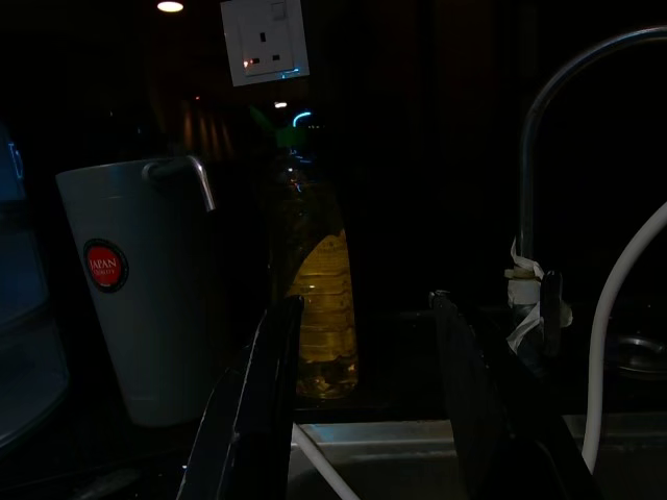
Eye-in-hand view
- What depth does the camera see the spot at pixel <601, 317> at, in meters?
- 0.336 m.
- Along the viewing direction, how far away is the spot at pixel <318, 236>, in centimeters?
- 39.2 cm from the camera.
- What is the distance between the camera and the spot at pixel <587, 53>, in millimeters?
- It's 323 mm away.
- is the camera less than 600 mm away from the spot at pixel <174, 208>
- Yes.
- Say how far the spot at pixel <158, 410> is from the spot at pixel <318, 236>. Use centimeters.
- It comes to 21.5 cm.
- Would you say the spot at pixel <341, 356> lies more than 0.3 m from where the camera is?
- Yes.
